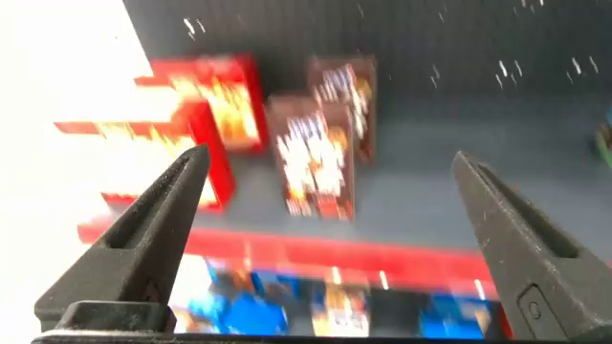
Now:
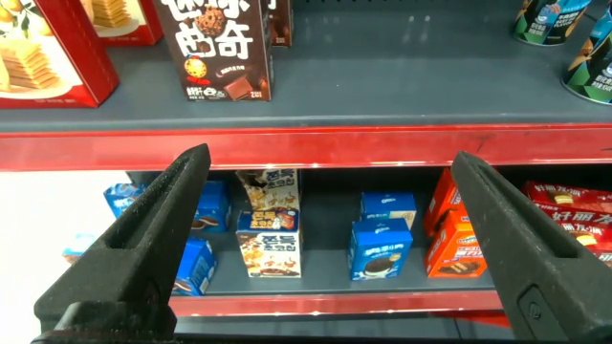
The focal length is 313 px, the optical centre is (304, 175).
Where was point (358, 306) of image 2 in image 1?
out of view
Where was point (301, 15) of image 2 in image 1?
[383, 127]
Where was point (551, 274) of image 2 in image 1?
on the gripper
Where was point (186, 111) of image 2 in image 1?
[286, 221]
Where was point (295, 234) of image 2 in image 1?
[364, 316]
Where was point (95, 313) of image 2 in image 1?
on the gripper
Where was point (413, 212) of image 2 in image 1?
[486, 309]
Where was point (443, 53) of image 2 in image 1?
[516, 172]
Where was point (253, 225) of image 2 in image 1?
[326, 303]
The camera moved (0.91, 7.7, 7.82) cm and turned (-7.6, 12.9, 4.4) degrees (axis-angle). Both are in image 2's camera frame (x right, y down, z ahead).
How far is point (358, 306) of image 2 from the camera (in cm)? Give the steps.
Same point in image 1: out of view, so can't triangulate
Depth ≈ 60.1 cm
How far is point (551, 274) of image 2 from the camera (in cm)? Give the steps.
Same point in image 1: it moves with the camera, so can't triangulate
Depth ≈ 7.1 cm
